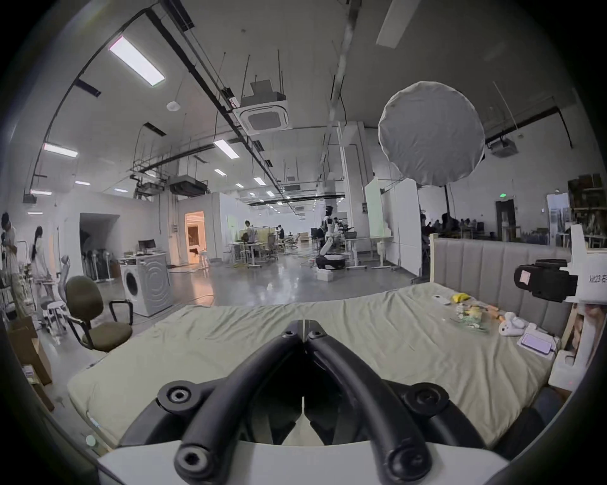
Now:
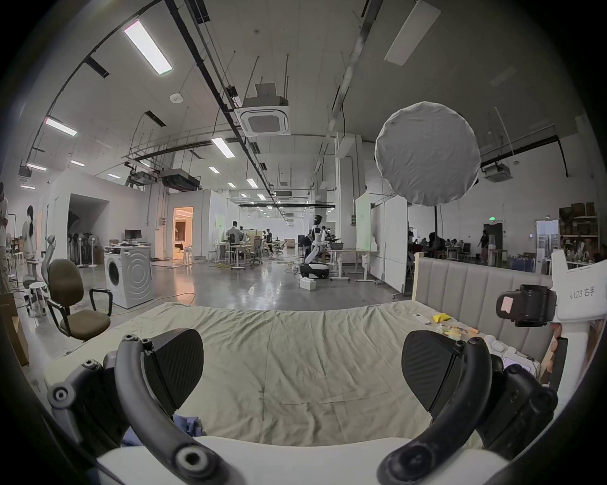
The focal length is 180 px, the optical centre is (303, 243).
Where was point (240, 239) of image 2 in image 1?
[253, 238]
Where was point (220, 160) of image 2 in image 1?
[225, 162]
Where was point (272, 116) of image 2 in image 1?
[272, 112]
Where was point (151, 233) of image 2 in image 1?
[165, 241]
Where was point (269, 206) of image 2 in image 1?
[279, 202]
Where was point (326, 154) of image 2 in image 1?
[330, 144]
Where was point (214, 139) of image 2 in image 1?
[217, 142]
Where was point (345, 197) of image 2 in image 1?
[354, 186]
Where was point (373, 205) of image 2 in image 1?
[382, 190]
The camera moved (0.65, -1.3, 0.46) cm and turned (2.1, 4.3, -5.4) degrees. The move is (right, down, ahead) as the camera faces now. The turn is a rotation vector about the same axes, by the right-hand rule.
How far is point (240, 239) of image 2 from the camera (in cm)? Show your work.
Match in image 1: (253, 238)
Lens distortion: small
Without the rotation = (253, 238) rotated by (-2.1, -4.3, 5.4) degrees = (239, 239)
Disparity in x = 239 - 240 = -1 px, too small to triangulate
Depth: about 632.3 cm
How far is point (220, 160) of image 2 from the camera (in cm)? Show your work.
Match in image 1: (225, 162)
Lens distortion: too large to triangulate
Depth: about 706.9 cm
